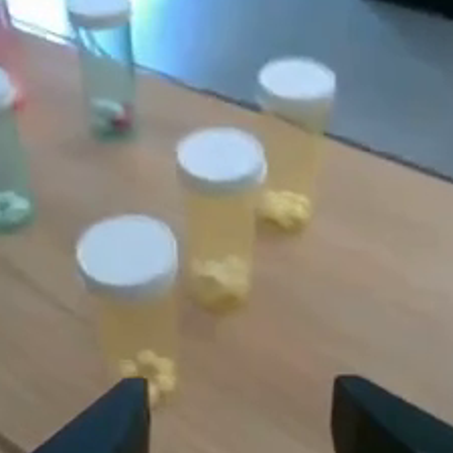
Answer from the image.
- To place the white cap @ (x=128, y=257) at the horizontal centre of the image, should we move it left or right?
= right
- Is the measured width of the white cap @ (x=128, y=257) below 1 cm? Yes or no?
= no
